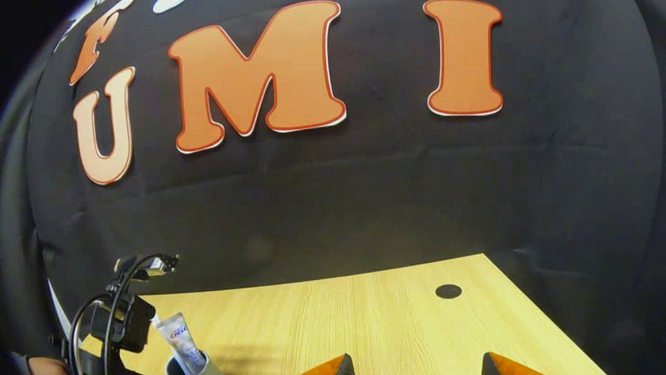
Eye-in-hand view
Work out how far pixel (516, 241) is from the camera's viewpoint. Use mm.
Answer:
618 mm
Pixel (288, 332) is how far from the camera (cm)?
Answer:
50.1 cm
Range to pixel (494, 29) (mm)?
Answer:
483 mm
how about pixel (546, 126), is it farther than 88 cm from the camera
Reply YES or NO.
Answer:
NO
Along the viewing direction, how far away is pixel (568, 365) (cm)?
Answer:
23.7 cm
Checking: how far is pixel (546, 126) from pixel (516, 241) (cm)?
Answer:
33.6 cm
